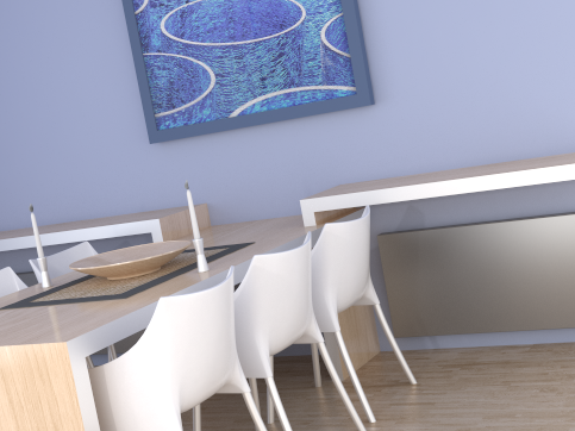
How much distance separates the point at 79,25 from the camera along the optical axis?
5640 millimetres

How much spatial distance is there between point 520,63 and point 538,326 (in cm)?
116

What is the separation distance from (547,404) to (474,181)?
0.95m

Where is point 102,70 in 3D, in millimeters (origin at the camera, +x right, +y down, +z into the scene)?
(-989, -774, 5623)

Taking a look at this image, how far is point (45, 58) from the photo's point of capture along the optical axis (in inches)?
227

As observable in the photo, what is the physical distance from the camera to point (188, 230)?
5300 mm

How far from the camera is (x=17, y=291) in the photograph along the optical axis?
181 inches

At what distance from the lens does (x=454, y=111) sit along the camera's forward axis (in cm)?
482

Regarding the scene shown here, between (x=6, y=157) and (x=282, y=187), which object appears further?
(x=6, y=157)

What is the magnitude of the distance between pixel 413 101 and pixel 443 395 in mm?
1387

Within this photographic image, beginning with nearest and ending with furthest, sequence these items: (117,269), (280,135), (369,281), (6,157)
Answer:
(117,269) < (369,281) < (280,135) < (6,157)

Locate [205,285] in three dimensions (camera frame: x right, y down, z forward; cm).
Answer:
(-29, 25, 373)

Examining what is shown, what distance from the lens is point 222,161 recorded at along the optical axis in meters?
5.40

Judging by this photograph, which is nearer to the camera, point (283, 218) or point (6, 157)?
point (283, 218)

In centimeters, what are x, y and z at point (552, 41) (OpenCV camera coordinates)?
(113, -74, 458)

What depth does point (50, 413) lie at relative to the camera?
122 inches

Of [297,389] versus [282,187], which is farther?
[282,187]

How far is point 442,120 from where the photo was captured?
4.85 metres

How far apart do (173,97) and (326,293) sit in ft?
5.56

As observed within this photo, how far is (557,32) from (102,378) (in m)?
2.54

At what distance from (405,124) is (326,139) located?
41 centimetres

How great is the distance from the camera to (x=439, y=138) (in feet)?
16.0

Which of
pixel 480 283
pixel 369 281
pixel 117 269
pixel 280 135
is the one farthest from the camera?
pixel 280 135
